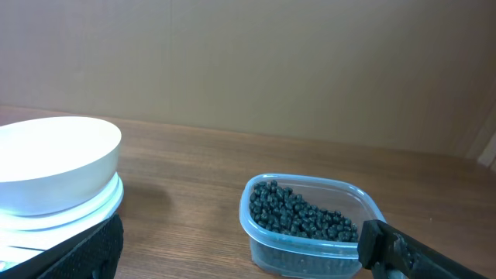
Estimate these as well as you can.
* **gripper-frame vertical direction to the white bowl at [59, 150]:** down
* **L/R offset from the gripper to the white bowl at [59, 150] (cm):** left 27.8
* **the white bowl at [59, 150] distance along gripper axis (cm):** 25.6
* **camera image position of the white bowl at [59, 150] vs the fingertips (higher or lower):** higher
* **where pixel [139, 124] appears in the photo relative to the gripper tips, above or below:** above
